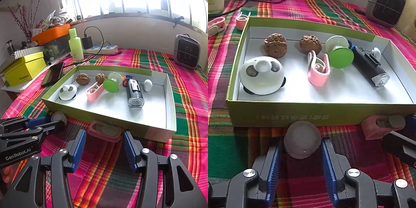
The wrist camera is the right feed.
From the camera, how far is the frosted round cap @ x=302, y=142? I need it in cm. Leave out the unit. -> 11.4
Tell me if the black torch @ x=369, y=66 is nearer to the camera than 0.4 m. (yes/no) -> Yes.
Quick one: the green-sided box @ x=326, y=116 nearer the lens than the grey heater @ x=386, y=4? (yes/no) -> Yes.
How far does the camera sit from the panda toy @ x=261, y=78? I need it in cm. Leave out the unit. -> 14.3
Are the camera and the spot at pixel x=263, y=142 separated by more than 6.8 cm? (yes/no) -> Yes.
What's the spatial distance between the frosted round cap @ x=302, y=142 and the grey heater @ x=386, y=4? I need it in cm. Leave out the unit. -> 46.1
